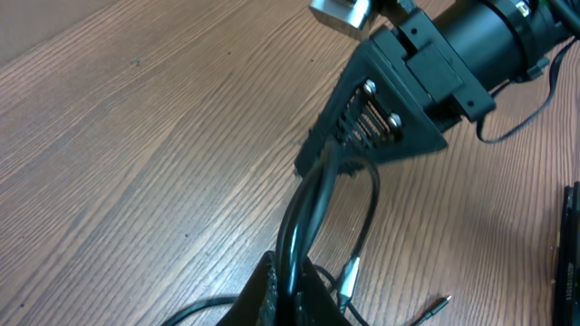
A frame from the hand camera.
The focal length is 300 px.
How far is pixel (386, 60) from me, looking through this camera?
14.1cm
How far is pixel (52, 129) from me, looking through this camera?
36.0cm
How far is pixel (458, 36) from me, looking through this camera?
15.7cm
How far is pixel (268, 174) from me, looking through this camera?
36.2cm
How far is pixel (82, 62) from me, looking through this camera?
41.8cm
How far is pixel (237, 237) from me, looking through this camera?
31.9cm
